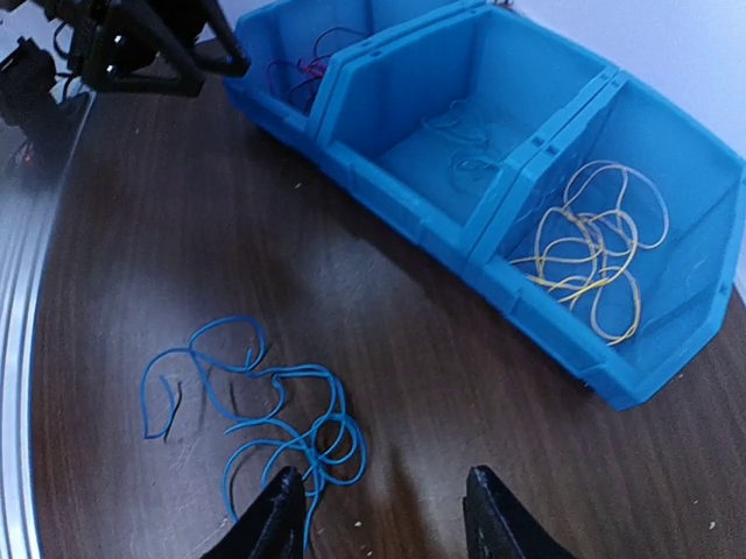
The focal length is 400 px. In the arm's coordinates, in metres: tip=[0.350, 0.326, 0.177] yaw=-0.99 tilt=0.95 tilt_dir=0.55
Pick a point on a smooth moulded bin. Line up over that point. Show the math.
Smooth moulded bin: pixel (286, 34)
Going straight down, the gripper lands at: (376, 488)
Offset right in the image ~ -0.092 m
Offset up in the image ~ 0.399 m
Image right, in the arm's axes = (cos(yaw), sin(yaw)) = (cos(-0.99), sin(-0.99)) = (0.549, -0.836)
Image up, in the arm's axes = (-sin(yaw), cos(yaw)) = (0.836, 0.549)
Move = offset right * image right + offset up * image up = -0.092 * (0.549, -0.836) + 0.399 * (0.836, 0.549) = (0.283, 0.296) m
Goal = tip + move = (0.350, 0.326) + (0.283, 0.296) = (0.633, 0.622) m
Distance to move = sqrt(0.283**2 + 0.296**2) = 0.410 m
Already lined up (within 0.02 m)? 0.410 >= 0.02, so no
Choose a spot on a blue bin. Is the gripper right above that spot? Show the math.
Blue bin: pixel (436, 119)
Going straight down, the gripper lands at: (376, 488)
Offset right in the image ~ 0.066 m
Offset up in the image ~ 0.341 m
Image right, in the arm's axes = (cos(yaw), sin(yaw)) = (cos(-0.99), sin(-0.99)) = (0.549, -0.836)
Image up, in the arm's axes = (-sin(yaw), cos(yaw)) = (0.836, 0.549)
Move = offset right * image right + offset up * image up = 0.066 * (0.549, -0.836) + 0.341 * (0.836, 0.549) = (0.321, 0.132) m
Goal = tip + move = (0.350, 0.326) + (0.321, 0.132) = (0.671, 0.458) m
Distance to move = sqrt(0.321**2 + 0.132**2) = 0.347 m
Lined up (within 0.02 m)? 0.347 >= 0.02, so no
